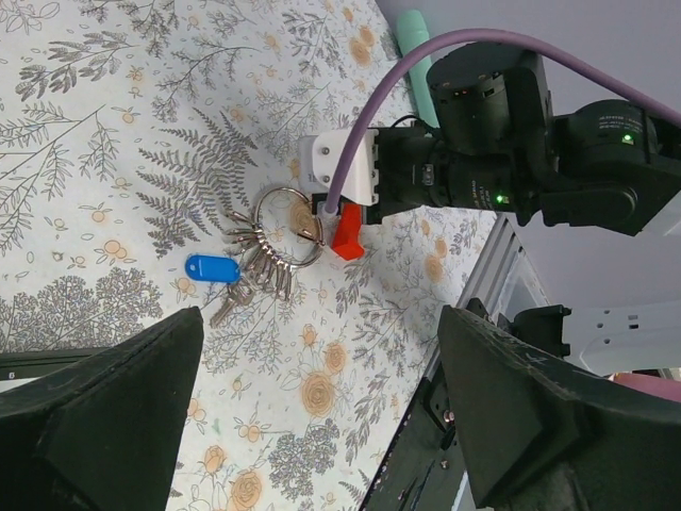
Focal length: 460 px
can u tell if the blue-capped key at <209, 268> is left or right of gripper Left
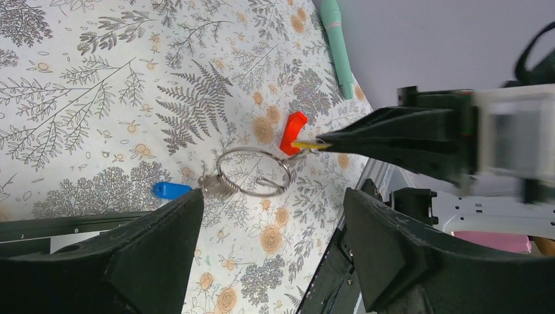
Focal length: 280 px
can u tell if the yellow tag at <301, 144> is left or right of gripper Right
